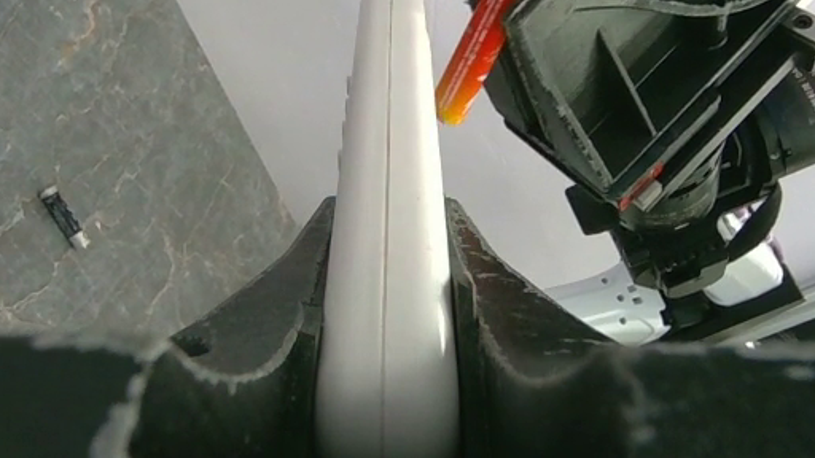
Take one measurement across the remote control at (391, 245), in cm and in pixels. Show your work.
Physical size: about 1.7 cm
Opposite edges: (330, 245), (448, 245)
Apparent size = 448 - 330 = 118 px
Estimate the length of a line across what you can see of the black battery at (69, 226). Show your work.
Physical size: about 4.3 cm
Opposite edges: (45, 190), (84, 248)
Apparent size = sqrt((84 - 45)^2 + (248 - 190)^2) = 70 px
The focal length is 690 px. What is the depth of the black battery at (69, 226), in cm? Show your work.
Depth = focal length * physical size / apparent size = 690 * 4.3 / 70 = 42.4 cm
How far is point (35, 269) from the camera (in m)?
0.39
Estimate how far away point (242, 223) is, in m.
0.65
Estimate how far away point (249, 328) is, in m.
0.08
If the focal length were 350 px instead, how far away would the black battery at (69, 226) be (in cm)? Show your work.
Depth = focal length * physical size / apparent size = 350 * 4.3 / 70 = 21.5 cm
